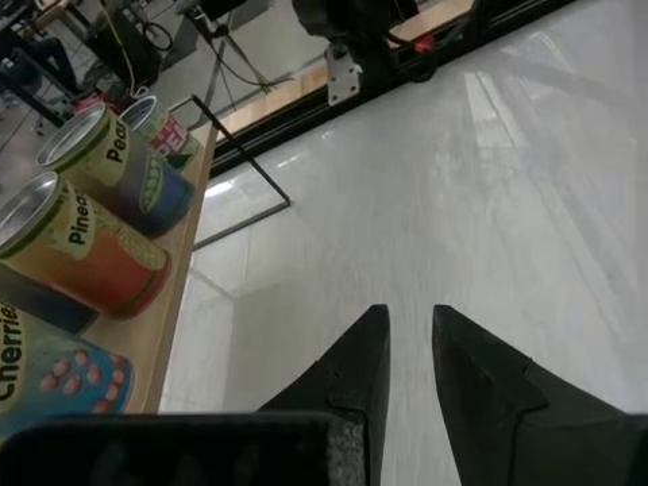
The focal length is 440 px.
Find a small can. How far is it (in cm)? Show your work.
Location: (53, 235)
Opposite edges: (57, 290), (98, 206)
Span in the image = √((98 - 57)² + (290 - 206)²) = 93 px
Real span ≈ 6.2 cm
Depth = focal length · real span / span in the image = 440 · 6.2 / 93 = 29.3 cm
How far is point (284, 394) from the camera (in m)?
0.063
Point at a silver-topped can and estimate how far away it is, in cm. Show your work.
Location: (146, 116)
Opposite edges: (134, 103), (192, 159)
Span in the image = √((192 - 134)² + (159 - 103)²) = 81 px
Real span ≈ 7.3 cm
Depth = focal length · real span / span in the image = 440 · 7.3 / 81 = 39.7 cm
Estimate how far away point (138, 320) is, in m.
0.320
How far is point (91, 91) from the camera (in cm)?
356.1
